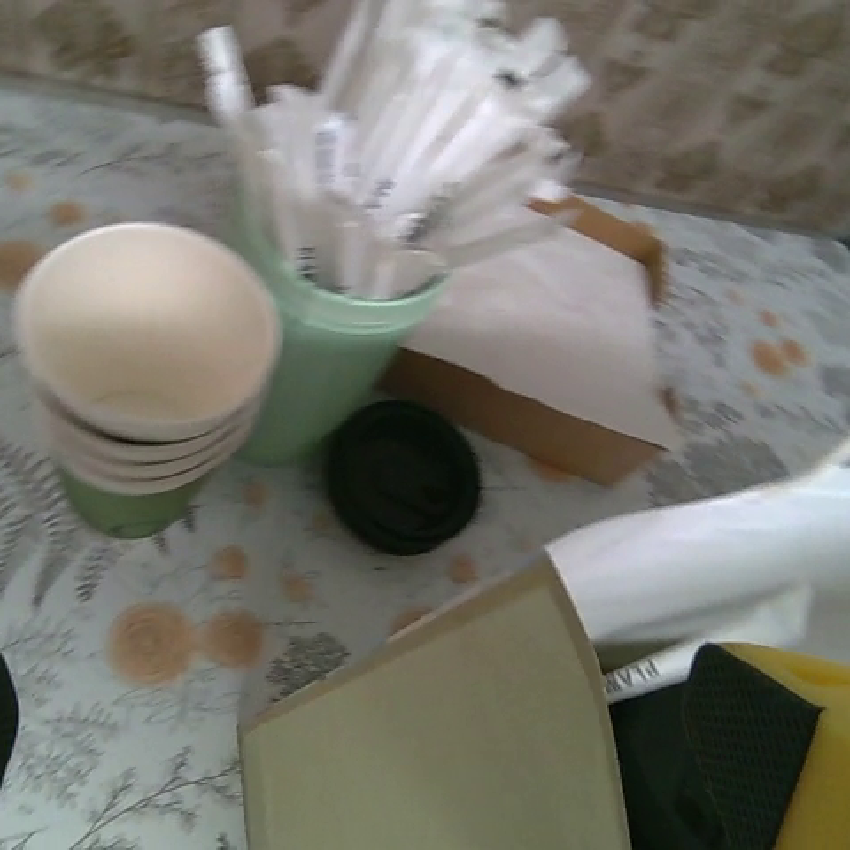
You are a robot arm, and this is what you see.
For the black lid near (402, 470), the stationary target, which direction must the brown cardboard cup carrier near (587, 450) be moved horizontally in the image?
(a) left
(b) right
(a)
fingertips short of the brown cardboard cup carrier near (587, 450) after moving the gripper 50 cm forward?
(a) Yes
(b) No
(b)
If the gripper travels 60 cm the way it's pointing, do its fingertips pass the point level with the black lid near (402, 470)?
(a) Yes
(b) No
(a)
